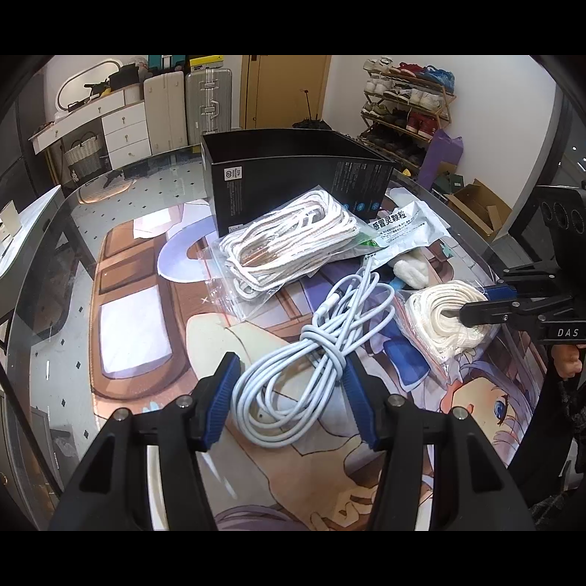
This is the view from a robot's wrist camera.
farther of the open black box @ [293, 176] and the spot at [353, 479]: the open black box @ [293, 176]
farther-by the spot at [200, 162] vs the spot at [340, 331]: 1226 mm
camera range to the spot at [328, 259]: 160 mm
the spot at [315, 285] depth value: 170 mm
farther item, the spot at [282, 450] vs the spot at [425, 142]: the spot at [425, 142]
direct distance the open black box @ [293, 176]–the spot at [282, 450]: 188 mm
